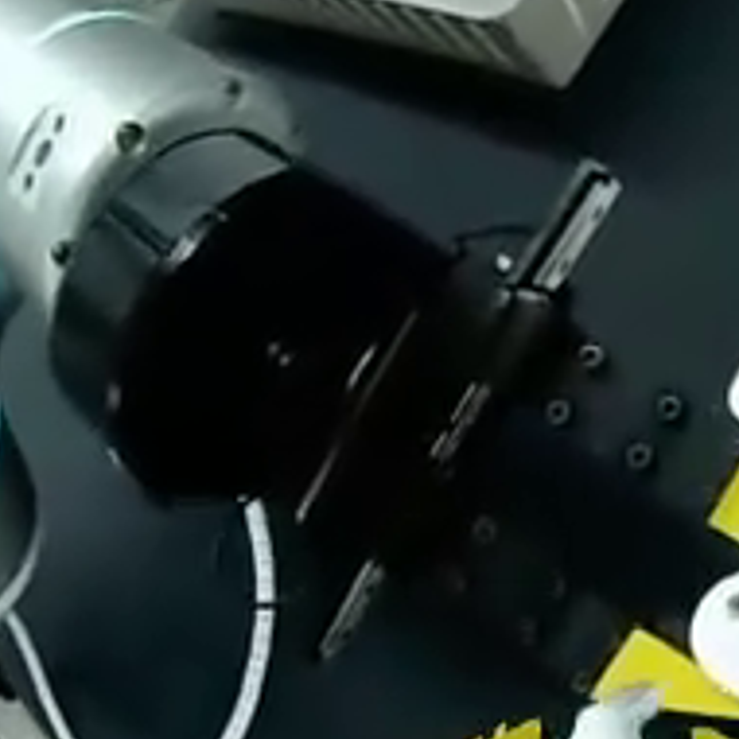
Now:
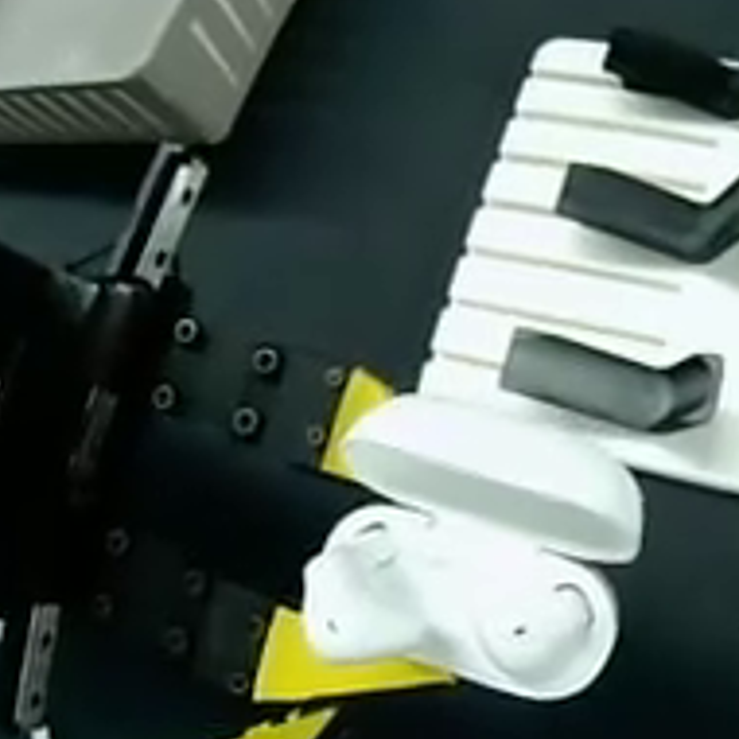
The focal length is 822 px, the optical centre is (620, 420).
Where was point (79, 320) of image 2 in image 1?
[484, 323]
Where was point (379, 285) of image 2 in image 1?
[705, 277]
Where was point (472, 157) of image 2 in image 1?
out of view
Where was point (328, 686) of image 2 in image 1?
[661, 701]
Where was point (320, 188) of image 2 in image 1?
[659, 164]
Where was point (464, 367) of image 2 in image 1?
out of view
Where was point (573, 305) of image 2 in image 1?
out of view
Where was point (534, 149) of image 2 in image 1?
out of view
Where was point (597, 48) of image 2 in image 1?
out of view
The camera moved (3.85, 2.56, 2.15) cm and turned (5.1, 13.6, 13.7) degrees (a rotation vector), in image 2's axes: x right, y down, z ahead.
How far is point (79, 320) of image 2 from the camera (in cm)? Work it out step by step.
Same point in image 1: (484, 323)
Lens distortion: too large to triangulate
Depth ≈ 14.3 cm
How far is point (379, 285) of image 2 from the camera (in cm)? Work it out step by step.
Same point in image 1: (705, 277)
Lens distortion: too large to triangulate
Depth ≈ 30.1 cm
